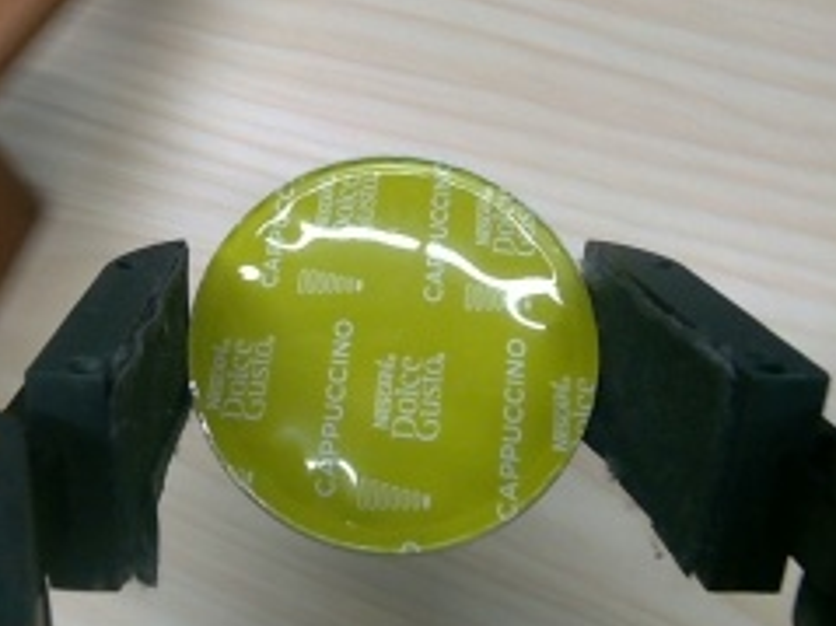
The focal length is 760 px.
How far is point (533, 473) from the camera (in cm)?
8.5
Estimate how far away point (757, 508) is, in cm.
6.8
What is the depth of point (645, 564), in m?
0.15
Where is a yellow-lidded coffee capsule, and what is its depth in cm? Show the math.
Location: (393, 330)
Opposite edges: (194, 354), (596, 354)
Size in pixels = 596 - 194 = 402 px
Actual size ~ 4.7 cm
Distance from the camera = focal length * actual size / size in pixels = 760 * 4.7 / 402 = 8.9 cm
